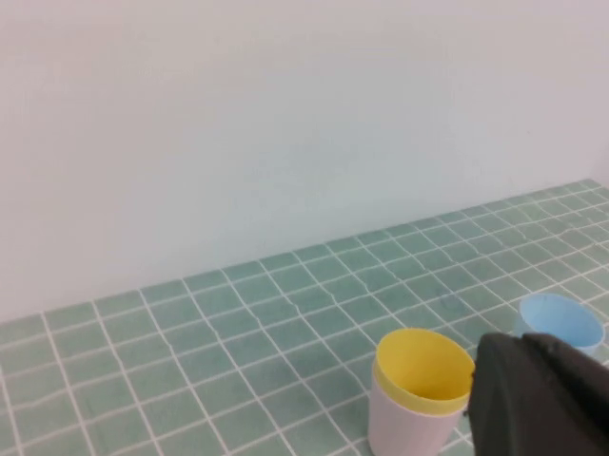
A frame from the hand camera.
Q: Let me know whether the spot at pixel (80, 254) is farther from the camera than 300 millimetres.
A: yes
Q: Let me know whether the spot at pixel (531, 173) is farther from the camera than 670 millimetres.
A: yes
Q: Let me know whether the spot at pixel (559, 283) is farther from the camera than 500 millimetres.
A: yes
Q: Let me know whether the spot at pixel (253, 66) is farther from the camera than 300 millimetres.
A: yes
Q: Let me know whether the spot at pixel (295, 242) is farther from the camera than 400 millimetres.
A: yes
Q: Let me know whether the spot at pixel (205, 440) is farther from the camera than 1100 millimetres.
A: no
